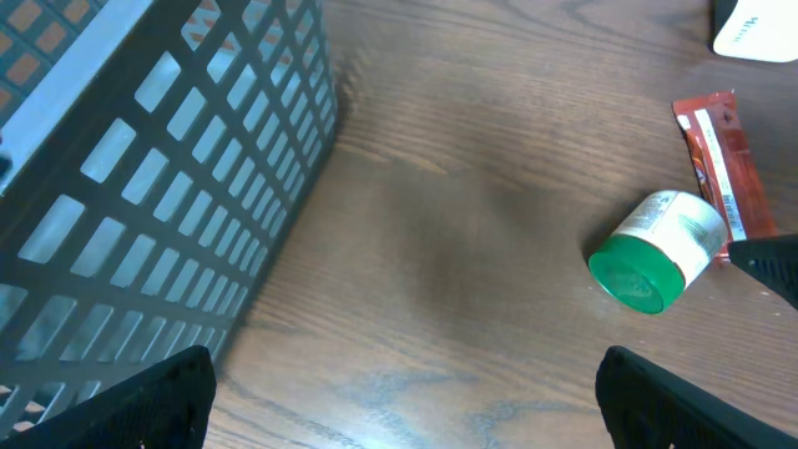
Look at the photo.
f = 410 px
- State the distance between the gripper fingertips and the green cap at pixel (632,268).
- approx 268 millimeters
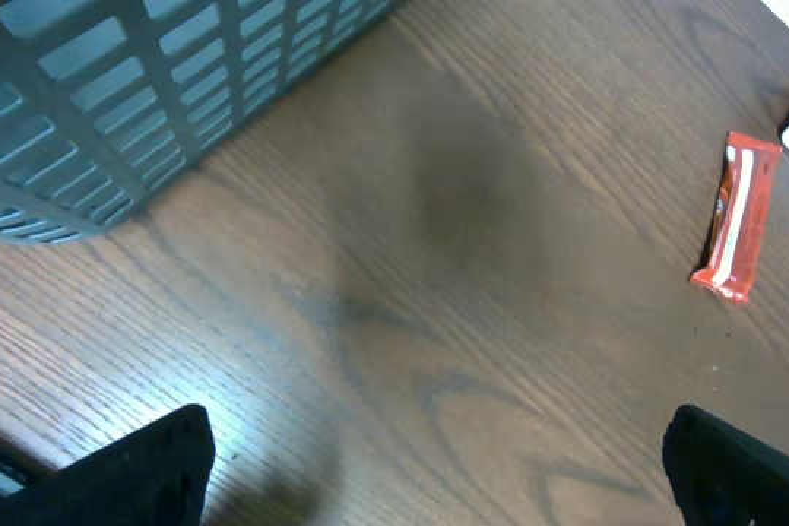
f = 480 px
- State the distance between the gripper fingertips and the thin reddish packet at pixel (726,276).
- approx 435 millimeters
